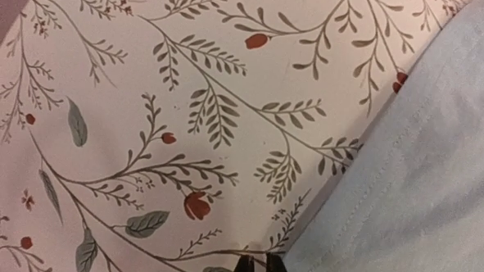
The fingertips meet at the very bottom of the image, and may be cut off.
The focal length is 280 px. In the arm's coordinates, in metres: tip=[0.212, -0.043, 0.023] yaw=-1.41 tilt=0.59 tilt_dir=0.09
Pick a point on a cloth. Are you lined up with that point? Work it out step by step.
Cloth: at (415, 242)
Going straight down, the gripper lands at: (258, 249)
Gap right in the image ≈ 0.072 m
Gap up in the image ≈ -0.001 m
Image right, in the arm's axes = (cos(yaw), sin(yaw)) = (cos(-1.41), sin(-1.41)) = (0.160, -0.987)
Image up, in the arm's axes = (-sin(yaw), cos(yaw)) = (0.987, 0.160)
Move = gap right × image right + gap up × image up = 0.072 × (0.160, -0.987) + (-0.001) × (0.987, 0.160) = (0.011, -0.071) m
New position = tip + move = (0.212, -0.043) + (0.011, -0.071) = (0.223, -0.114) m
Distance to move = √(0.011² + (-0.071)²) = 0.072 m
Lined up (within 0.02 m)? 0.072 ≥ 0.02, so no
